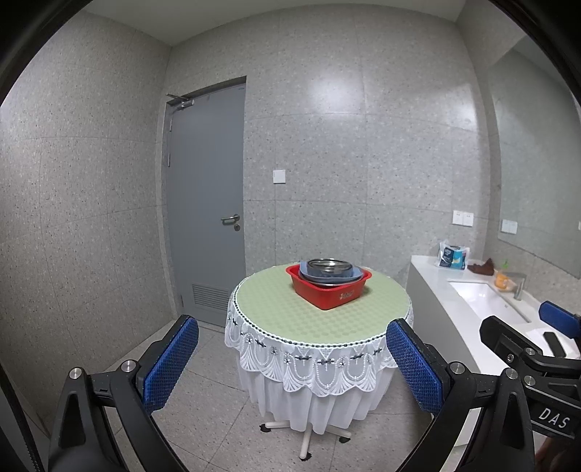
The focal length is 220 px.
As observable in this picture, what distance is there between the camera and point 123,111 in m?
1.137

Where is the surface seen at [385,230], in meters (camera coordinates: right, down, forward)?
(0.578, -0.111, 1.348)

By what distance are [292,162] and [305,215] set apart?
1.178ft

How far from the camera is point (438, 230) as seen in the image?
4.136ft

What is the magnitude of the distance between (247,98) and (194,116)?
476 mm

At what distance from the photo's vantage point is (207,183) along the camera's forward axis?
1.562 metres

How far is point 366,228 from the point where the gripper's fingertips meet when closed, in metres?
1.335

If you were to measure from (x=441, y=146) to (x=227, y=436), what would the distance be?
2085 millimetres

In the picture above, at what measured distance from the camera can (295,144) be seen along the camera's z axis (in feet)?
4.440

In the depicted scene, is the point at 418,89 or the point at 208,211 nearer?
the point at 418,89

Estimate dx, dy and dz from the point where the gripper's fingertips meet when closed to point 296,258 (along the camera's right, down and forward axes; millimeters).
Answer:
(21, 40, 1390)

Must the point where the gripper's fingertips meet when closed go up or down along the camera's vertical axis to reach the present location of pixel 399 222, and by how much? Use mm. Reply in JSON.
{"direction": "up", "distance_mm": 194}

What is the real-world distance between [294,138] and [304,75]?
0.489 meters

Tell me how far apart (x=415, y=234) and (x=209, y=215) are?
1465 mm

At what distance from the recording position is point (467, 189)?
114.8cm

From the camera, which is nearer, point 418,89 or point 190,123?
point 418,89

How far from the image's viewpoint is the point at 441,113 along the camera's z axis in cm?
106.2

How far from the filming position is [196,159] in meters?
1.540

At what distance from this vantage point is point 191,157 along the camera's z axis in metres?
1.546

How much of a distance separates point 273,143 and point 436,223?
1199mm

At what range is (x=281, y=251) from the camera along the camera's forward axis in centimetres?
153.6

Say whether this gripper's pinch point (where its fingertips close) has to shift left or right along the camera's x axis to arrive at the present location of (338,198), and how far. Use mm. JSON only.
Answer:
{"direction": "right", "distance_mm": 281}

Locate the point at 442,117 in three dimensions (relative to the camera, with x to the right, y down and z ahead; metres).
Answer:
(0.986, -0.866, 1.068)

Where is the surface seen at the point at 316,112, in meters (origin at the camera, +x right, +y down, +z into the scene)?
(0.145, -0.879, 1.271)
